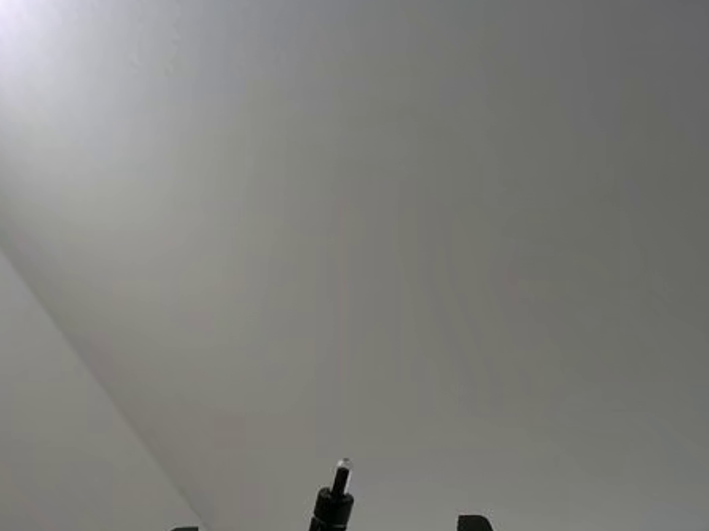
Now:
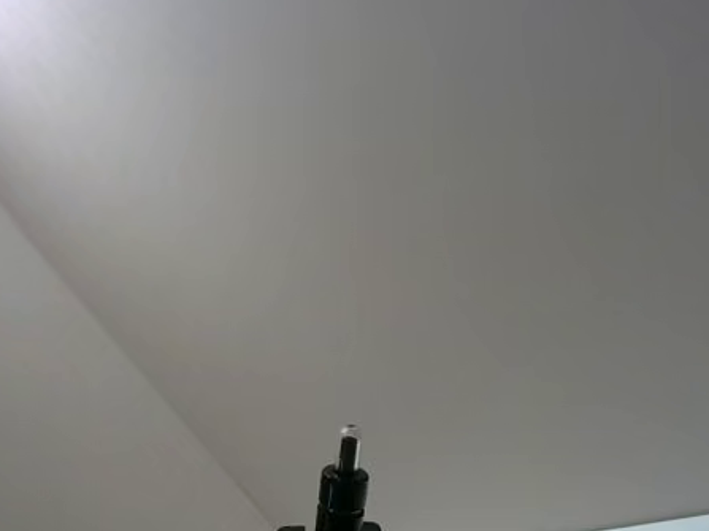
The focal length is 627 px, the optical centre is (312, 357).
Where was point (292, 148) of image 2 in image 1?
[278, 192]
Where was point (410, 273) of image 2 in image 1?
[376, 315]
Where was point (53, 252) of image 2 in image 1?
[29, 259]
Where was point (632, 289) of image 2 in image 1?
[569, 348]
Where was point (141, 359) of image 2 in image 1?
[108, 370]
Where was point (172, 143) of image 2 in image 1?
[164, 173]
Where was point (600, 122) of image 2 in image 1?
[550, 205]
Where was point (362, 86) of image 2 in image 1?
[348, 147]
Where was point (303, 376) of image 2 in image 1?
[268, 400]
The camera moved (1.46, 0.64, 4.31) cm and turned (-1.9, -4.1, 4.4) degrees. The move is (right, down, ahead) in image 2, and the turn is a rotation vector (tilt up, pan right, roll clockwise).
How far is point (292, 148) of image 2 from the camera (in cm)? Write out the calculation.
Same point in image 1: (278, 192)
Lens distortion: small
With the camera's turn undone = (278, 192) rotated by (1.9, 4.1, -4.4) degrees = (309, 171)
Shift in y = 171 - 148 = 23 px
Pixels from centre = 171 - 357 = -186 px
Depth = (focal length · move down - pixels from centre · move ahead) / shift = (627 · 0.64 - (-186) · 4.31) / 23 = (401.28 - (-801.66)) / 23 = 1202.94 / 23 = 52.3 cm
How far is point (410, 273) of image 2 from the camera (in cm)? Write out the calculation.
Same point in image 1: (376, 315)
Lens distortion: small
With the camera's turn undone = (376, 315) rotated by (1.9, 4.1, -4.4) degrees = (418, 287)
Shift in y = 287 - 273 = 14 px
Pixels from centre = 287 - 357 = -70 px
Depth = (focal length · move down - pixels from centre · move ahead) / shift = (627 · 0.64 - (-70) · 4.31) / 14 = (401.28 - (-301.7)) / 14 = 702.98 / 14 = 50.2 cm
